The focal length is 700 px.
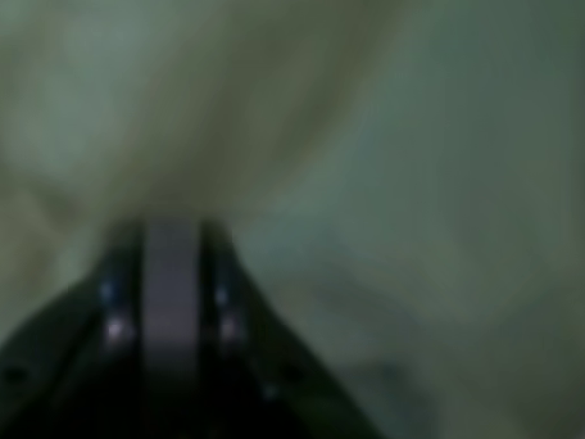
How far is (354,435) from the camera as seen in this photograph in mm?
75

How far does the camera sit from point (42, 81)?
0.12 m

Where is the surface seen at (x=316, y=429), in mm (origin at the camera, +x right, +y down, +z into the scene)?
(2, 23, 75)

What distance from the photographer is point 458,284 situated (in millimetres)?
141

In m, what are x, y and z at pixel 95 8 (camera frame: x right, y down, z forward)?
(-0.035, -0.037, 0.125)

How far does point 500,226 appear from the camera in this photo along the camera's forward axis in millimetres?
143

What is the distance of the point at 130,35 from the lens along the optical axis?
126 mm

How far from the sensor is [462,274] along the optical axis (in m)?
0.14

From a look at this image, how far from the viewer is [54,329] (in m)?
0.09

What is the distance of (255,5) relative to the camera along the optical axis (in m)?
0.13

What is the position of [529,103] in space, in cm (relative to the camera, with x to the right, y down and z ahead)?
(4.2, -2.1, 14.1)

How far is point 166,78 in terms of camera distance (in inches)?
4.98
